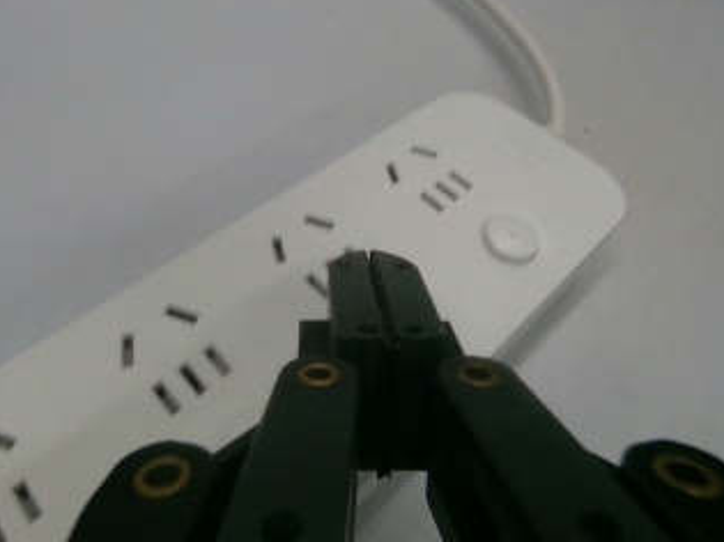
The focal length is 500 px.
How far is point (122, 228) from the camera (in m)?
0.16
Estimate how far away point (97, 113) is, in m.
0.19
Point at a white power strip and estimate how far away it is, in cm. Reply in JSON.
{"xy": [467, 194], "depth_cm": 13.8}
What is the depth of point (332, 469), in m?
0.06
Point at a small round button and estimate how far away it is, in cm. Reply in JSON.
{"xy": [511, 239], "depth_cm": 12.8}
